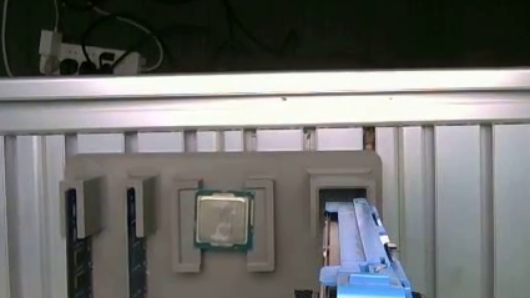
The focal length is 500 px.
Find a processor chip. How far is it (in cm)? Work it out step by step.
Location: (222, 220)
Endpoints: (195, 220), (252, 220)
Size in the image = 252 − 195 = 57 px
Physical size ≈ 3.6 cm
Distance from the camera = focal length × physical size ÷ size in the image = 500 × 3.6 ÷ 57 = 31.6 cm
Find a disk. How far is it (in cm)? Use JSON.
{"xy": [359, 240], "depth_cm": 18.6}
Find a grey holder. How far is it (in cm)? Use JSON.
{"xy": [284, 177], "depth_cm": 32.1}
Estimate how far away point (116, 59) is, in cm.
113.5
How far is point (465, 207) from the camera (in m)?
0.336
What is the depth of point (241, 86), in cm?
32.8
